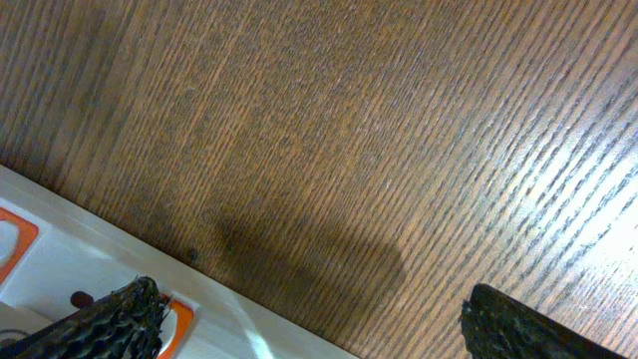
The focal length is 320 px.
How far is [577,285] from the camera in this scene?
117 millimetres

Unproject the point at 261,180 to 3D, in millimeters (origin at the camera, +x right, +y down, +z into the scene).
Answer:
(-20, 1, 117)

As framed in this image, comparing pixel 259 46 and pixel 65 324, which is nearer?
pixel 65 324

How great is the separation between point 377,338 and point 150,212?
9.7 centimetres

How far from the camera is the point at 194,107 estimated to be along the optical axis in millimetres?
115

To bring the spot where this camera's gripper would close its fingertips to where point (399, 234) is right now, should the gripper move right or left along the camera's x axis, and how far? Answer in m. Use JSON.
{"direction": "right", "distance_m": 0.030}

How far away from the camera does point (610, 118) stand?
0.110 m

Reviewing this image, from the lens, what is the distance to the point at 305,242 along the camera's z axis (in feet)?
0.389

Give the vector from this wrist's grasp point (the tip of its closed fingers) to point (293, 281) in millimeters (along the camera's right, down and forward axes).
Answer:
(-8, 4, 25)

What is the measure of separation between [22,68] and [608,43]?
20.3cm

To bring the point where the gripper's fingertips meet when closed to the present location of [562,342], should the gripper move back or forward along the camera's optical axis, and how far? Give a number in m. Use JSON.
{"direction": "back", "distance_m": 0.034}

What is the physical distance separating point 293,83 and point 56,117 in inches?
3.42

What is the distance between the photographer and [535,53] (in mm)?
109

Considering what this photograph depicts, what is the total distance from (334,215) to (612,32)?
11.2cm

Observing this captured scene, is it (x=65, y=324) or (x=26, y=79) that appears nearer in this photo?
(x=65, y=324)

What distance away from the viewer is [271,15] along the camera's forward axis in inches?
4.34

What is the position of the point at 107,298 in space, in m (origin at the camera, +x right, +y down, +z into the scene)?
(-0.050, 0.029, 0.077)

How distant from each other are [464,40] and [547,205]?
0.065 metres

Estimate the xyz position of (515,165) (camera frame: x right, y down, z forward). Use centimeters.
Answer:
(7.0, -0.5, 11.3)

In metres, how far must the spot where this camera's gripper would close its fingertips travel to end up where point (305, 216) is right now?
0.031

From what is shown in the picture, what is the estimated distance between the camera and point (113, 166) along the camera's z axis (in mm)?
117

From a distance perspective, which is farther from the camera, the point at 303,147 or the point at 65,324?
the point at 303,147

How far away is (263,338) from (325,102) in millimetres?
81

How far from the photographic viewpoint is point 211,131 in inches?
4.55

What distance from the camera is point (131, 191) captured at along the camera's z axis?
0.118m
